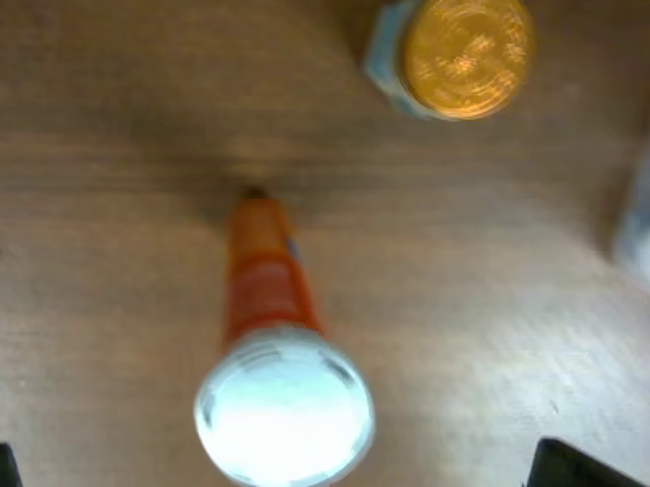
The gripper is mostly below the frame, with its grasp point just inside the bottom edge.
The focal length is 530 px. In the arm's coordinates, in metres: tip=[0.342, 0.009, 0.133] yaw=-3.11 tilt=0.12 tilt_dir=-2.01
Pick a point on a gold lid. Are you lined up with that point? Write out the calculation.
Gold lid: pixel (466, 49)
Going straight down, the gripper lands at: (273, 451)
Gap right in the image ≈ 0.063 m
Gap up in the image ≈ 0.077 m
Image right, in the arm's axes = (cos(yaw), sin(yaw)) = (cos(-3.11), sin(-3.11)) = (-1.000, -0.032)
Image up, in the arm's axes = (-sin(yaw), cos(yaw)) = (0.032, -1.000)
Move = gap right × image right + gap up × image up = 0.063 × (-1.000, -0.032) + 0.077 × (0.032, -1.000) = (-0.061, -0.079) m
Target = tip + move = (0.342, 0.009) + (-0.061, -0.079) = (0.281, -0.070) m
Distance to move = √((-0.061)² + (-0.079)²) = 0.100 m
Lined up (within 0.02 m)? 0.100 ≥ 0.02, so no
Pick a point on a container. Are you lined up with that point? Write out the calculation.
Container: pixel (283, 398)
Going straight down, the gripper lands at: (273, 451)
Gap right in the image ≈ 0.002 m
Gap up in the image ≈ 0.011 m
Image right, in the arm's axes = (cos(yaw), sin(yaw)) = (cos(-3.11), sin(-3.11)) = (-1.000, -0.032)
Image up, in the arm's axes = (-sin(yaw), cos(yaw)) = (0.032, -1.000)
Move = gap right × image right + gap up × image up = 0.002 × (-1.000, -0.032) + 0.011 × (0.032, -1.000) = (-0.002, -0.011) m
Target = tip + move = (0.342, 0.009) + (-0.002, -0.011) = (0.340, -0.002) m
Distance to move = √((-0.002)² + (-0.011)²) = 0.011 m
Lined up (within 0.02 m)? 0.011 < 0.02, so yes
